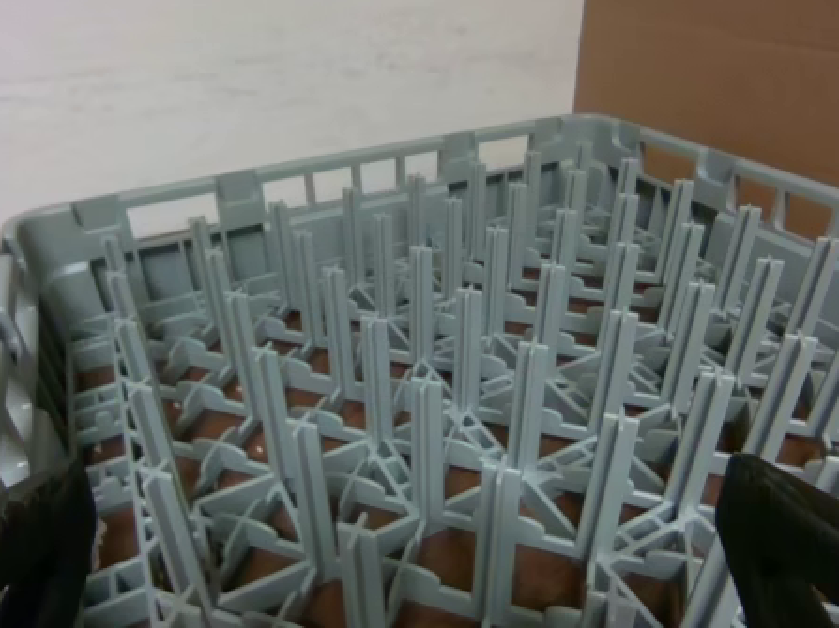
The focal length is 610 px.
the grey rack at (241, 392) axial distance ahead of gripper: 23.3 cm
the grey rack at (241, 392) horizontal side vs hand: Left
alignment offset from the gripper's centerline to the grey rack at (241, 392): Left by 10.2 cm, then down by 13.7 cm
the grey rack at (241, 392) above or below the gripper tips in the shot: Above
